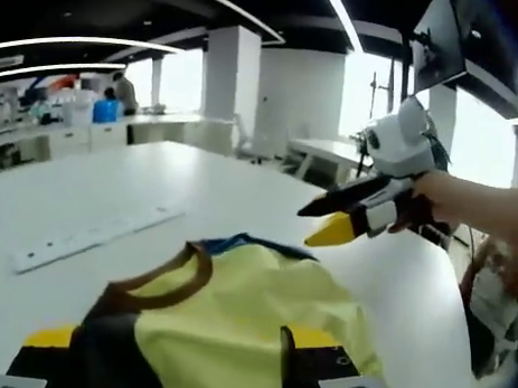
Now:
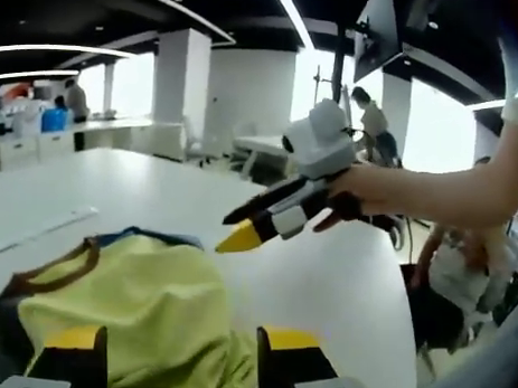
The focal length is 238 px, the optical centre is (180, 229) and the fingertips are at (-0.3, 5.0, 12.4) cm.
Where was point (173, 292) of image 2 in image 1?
[332, 313]
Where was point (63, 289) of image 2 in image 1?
[178, 305]
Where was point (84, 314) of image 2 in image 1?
[224, 339]
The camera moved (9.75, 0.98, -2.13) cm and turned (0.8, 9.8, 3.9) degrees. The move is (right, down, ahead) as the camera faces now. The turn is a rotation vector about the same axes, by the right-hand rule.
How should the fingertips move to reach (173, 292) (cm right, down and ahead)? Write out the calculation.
In image 1: (332, 313)
Lens distortion: too large to triangulate
Depth by eye ≈ 17.0 cm
Right of the camera = (x - centre x) · depth / focal length = (173 - 180) · 17.0 / 238 = -0.5 cm
Down from the camera = (y - centre y) · depth / focal length = (292 - 229) · 17.0 / 238 = 4.5 cm
From the fingertips = (right, down, depth) - fingertips = (-0.5, 4.5, 17.0) - (-0.3, 5.0, 12.4) = (-0.2, -0.5, 4.6) cm
Would the fingertips close on that exact spot? no
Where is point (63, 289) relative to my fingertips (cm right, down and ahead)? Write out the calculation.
In image 1: (178, 305)
Lens distortion: too large to triangulate
Depth by eye ≈ 23.7 cm
Right of the camera ≈ -13.1 cm
Down from the camera ≈ 6.7 cm
From the fingertips = (right, down, depth) - fingertips = (-13.1, 6.7, 23.7) - (-0.3, 5.0, 12.4) = (-12.8, 1.7, 11.3) cm
Would the fingertips close on that exact spot? no
